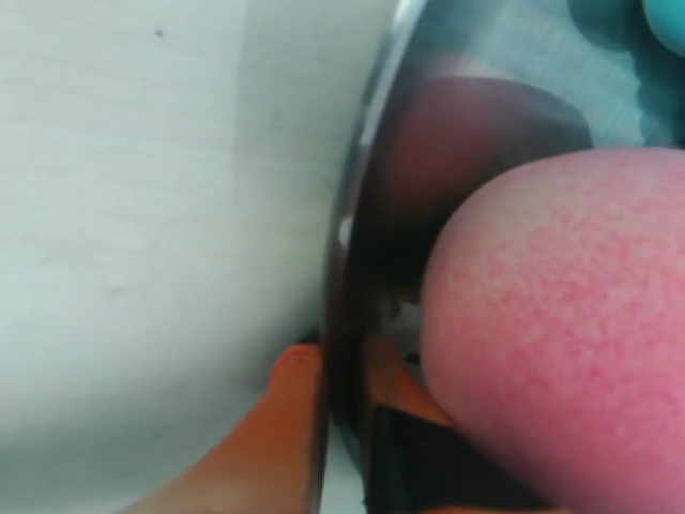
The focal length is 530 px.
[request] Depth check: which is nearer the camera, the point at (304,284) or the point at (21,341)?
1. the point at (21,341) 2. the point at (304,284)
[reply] 1. the point at (21,341)
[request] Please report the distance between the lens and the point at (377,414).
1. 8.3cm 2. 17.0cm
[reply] 1. 8.3cm
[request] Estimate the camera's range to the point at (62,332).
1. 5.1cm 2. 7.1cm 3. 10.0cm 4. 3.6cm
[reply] 3. 10.0cm
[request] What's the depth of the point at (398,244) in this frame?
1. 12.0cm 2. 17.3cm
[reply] 1. 12.0cm
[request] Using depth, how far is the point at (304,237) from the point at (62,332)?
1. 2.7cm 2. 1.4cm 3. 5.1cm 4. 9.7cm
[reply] 3. 5.1cm
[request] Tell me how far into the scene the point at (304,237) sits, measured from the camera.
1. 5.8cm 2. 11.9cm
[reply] 2. 11.9cm
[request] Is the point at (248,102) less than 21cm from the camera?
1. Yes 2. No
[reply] 1. Yes
